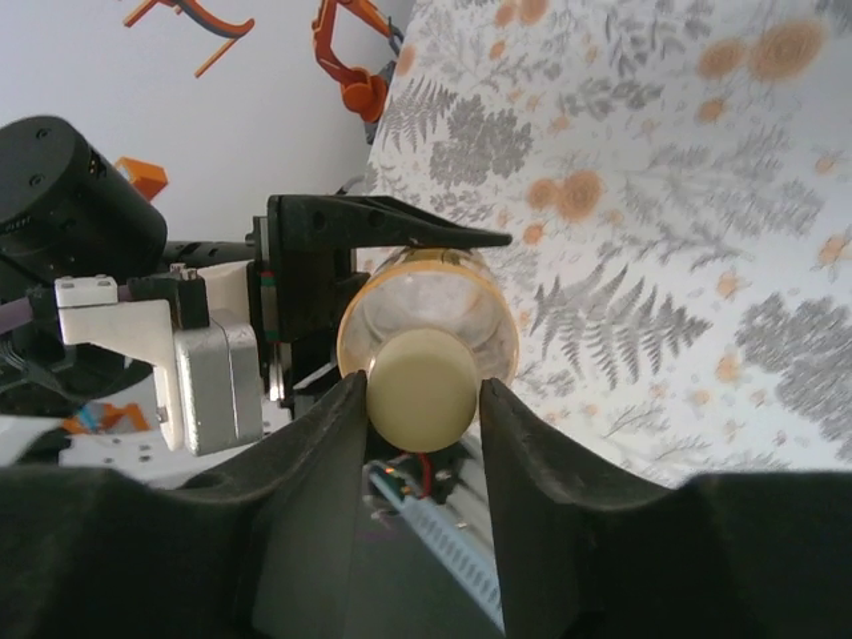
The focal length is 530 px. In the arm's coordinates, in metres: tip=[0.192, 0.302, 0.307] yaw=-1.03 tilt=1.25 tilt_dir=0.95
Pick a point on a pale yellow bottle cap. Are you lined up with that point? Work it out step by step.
Pale yellow bottle cap: pixel (424, 386)
Going straight down, the gripper lands at: (422, 384)
Gap right in the picture ≈ 0.005 m
Gap up in the picture ≈ -0.002 m
Picture right, in the arm's axes = (cos(yaw), sin(yaw)) = (cos(-1.03), sin(-1.03)) = (0.515, -0.857)
Picture up, in the arm's axes = (-sin(yaw), cos(yaw)) = (0.857, 0.515)
Move = gap right · picture right + gap up · picture up = 0.005 · (0.515, -0.857) + (-0.002) · (0.857, 0.515) = (0.001, -0.005) m
Target = tip + move = (0.192, 0.302) + (0.001, -0.005) = (0.193, 0.297) m
Length of the move = √(0.001² + (-0.005)²) = 0.005 m
Lined up (within 0.02 m)? 0.005 < 0.02, so yes
